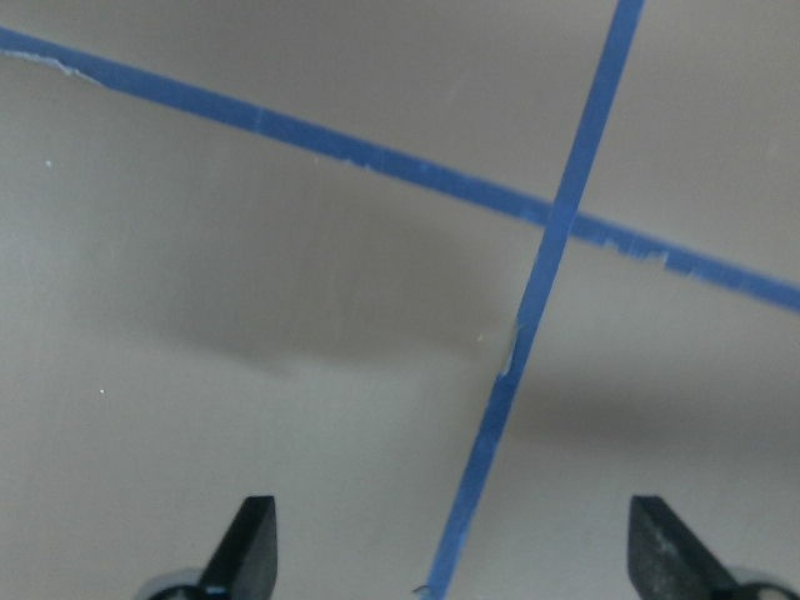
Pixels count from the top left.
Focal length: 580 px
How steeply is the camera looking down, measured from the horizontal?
Approximately 83°
